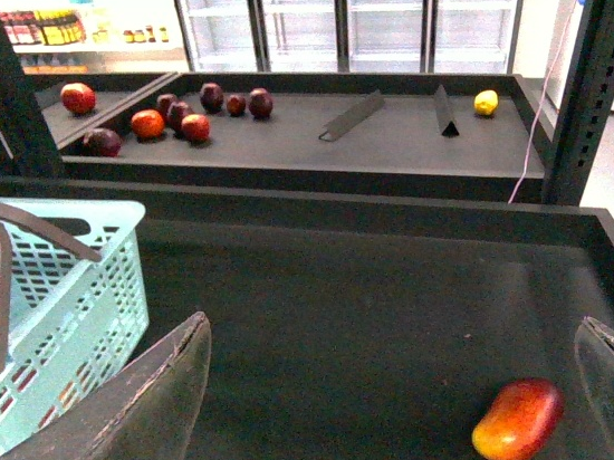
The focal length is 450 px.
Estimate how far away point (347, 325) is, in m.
0.639
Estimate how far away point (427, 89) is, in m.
1.483
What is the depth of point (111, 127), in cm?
121.9
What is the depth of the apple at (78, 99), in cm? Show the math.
True size ≈ 10.2 cm
Edge pixels: (78, 83), (78, 114)
Size in the image = 114 − 83 = 31 px
Depth = focal length × true size ÷ size in the image = 450 × 10.2 ÷ 31 = 148.1 cm
